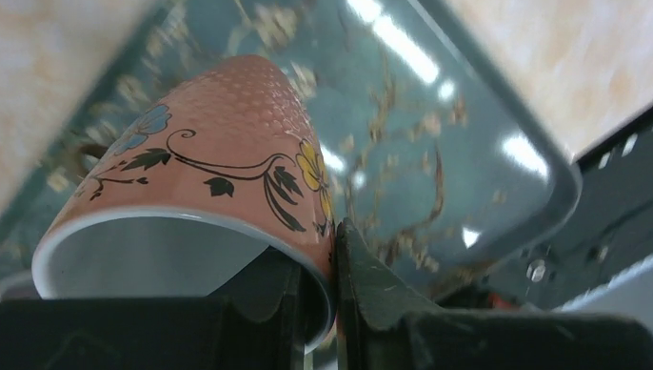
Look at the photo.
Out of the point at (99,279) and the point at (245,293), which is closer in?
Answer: The closer one is the point at (245,293).
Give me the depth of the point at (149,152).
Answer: It's about 4.3 in away.
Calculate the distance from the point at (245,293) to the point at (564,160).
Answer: They're about 10.9 in apart.
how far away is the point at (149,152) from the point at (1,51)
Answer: Somewhere around 8.8 in.
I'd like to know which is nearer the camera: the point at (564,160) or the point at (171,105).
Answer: The point at (171,105) is nearer the lens.
